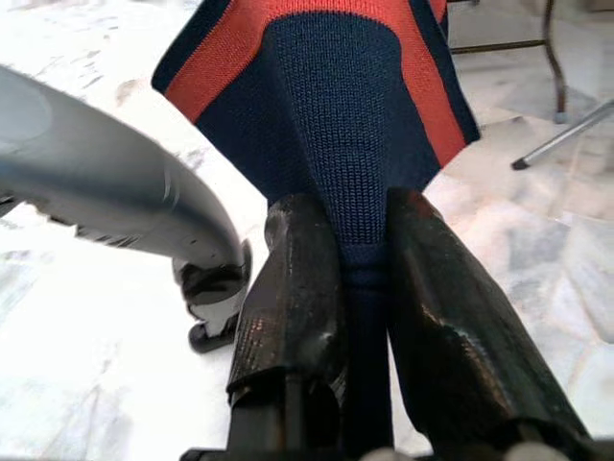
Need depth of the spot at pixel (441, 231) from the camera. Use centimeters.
In camera coordinates, the spot at pixel (441, 231) has a depth of 6.9 centimeters.
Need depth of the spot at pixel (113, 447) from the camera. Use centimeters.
In camera coordinates, the spot at pixel (113, 447) has a depth of 68.9 centimeters.
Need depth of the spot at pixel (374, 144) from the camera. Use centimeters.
In camera coordinates, the spot at pixel (374, 144) has a depth of 8.5 centimeters.
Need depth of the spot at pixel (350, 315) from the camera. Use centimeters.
In camera coordinates, the spot at pixel (350, 315) has a depth of 6.9 centimeters.
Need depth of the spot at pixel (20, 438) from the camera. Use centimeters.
In camera coordinates, the spot at pixel (20, 438) has a depth of 70.2 centimeters.
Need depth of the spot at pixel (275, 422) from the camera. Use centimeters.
In camera coordinates, the spot at pixel (275, 422) has a depth of 6.6 centimeters.
